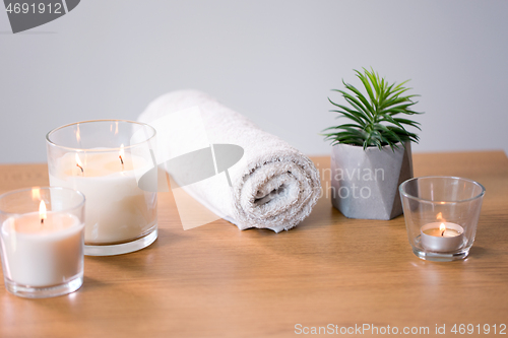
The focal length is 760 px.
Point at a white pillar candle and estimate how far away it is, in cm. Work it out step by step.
Position in the image: (109, 194)
Opposite edges: (73, 152), (143, 234)
Span in pixels = √((143 − 73)² + (234 − 152)²) = 108 px
True span ≈ 9.6 cm
Depth = focal length × true span ÷ span in pixels = 760 × 9.6 ÷ 108 = 67.6 cm
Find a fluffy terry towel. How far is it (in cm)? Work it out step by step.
Position in the image: (252, 178)
Opposite edges: (154, 100), (307, 214)
Span in pixels = √((307 − 154)² + (214 − 100)²) = 191 px
True span ≈ 18.2 cm
Depth = focal length × true span ÷ span in pixels = 760 × 18.2 ÷ 191 = 72.4 cm
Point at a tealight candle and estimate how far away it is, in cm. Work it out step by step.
Position in the image: (442, 237)
Opposite edges: (422, 237), (463, 237)
Span in pixels = 463 − 422 = 41 px
True span ≈ 3.7 cm
Depth = focal length × true span ÷ span in pixels = 760 × 3.7 ÷ 41 = 68.6 cm
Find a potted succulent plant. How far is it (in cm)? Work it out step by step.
Position in the image: (371, 147)
Opposite edges: (365, 217), (378, 74)
Span in pixels = √((378 − 365)² + (217 − 74)²) = 144 px
True span ≈ 14.3 cm
Depth = focal length × true span ÷ span in pixels = 760 × 14.3 ÷ 144 = 75.5 cm
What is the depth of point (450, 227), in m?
0.675
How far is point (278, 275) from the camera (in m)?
0.655
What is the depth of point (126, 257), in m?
0.687
